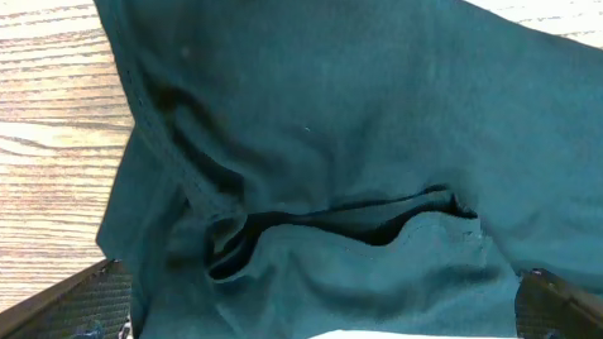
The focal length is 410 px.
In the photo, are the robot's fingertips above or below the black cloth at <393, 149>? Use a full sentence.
The robot's fingertips appear below the black cloth at <393, 149> in the photo.
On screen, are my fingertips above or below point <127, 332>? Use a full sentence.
The fingertips appear above point <127, 332> in the picture.
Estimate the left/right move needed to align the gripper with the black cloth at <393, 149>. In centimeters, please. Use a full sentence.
The left/right gap between the gripper fingers and the black cloth at <393, 149> measures 3 centimeters to the right.
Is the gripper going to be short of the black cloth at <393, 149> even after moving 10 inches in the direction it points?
no
